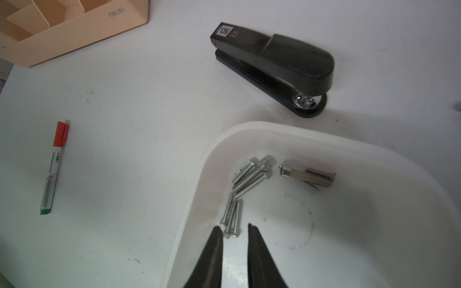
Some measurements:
Question: In the image, to point at the black stapler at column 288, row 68, up or down for the end effector?
Answer: up

Question: In the image, to point at the storage box at column 66, row 29, up or down for the end effector?
Answer: up

Question: Between the screw at column 264, row 165 and the red-capped marker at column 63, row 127, which lies closer to the gripper fingers?
Answer: screw

Question: The black stapler: still ahead of the fingertips after they advance 0.07 meters in the direction they face?
Answer: Yes.

Question: Which side would I find the storage box at column 66, row 29 on relative to my fingers, left or right?
Answer: left

Question: Robot self-check: advance 0.4 meters in gripper direction; still short of the storage box at column 66, row 29?
Answer: No.

Question: What lateral offset do the fingertips have to make up to be aligned with the black stapler in m?
Answer: right: 0.048

